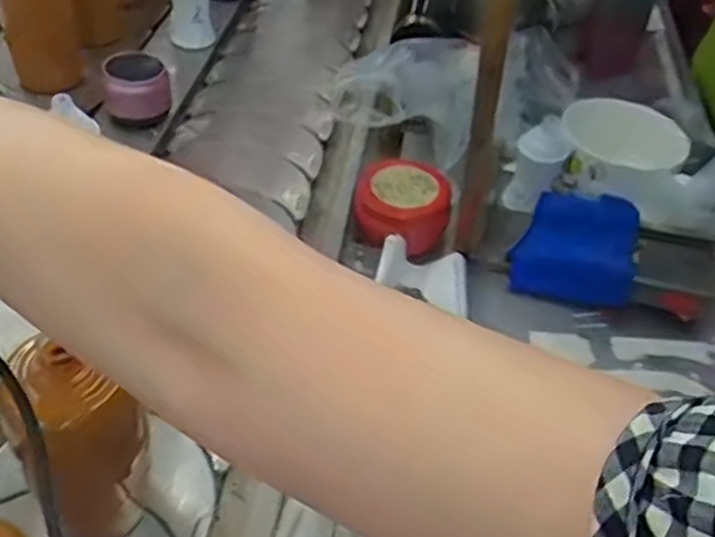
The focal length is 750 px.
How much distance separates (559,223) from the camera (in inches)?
33.30

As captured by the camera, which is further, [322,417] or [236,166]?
[236,166]

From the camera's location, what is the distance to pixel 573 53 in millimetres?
1318

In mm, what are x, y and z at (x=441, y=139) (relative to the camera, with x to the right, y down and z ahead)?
(104, -160, 935)

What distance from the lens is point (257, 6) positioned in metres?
1.131

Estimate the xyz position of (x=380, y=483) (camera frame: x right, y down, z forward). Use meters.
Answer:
(0.007, 0.061, 0.213)

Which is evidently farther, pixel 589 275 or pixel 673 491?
pixel 589 275

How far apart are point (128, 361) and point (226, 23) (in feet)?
3.028

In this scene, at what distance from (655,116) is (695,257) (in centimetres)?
22.4

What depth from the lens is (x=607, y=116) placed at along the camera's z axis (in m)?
0.947

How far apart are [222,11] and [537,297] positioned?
64.6cm

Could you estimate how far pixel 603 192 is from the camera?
0.861 meters

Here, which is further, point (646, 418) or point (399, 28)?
point (399, 28)

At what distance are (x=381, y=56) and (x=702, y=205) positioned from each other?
17.39 inches

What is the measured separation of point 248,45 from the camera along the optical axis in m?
1.082

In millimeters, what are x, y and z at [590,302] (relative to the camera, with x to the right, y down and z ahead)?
(250, 37, 814)

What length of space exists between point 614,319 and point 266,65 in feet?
1.925

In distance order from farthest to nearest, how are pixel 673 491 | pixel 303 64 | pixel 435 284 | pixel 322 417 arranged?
pixel 303 64 > pixel 435 284 > pixel 322 417 > pixel 673 491

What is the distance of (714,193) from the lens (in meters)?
0.852

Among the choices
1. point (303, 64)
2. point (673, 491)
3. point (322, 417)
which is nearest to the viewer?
point (673, 491)

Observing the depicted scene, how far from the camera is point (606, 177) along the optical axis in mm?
851

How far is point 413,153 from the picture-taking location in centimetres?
108.3

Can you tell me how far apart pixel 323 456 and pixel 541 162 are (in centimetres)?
72.7
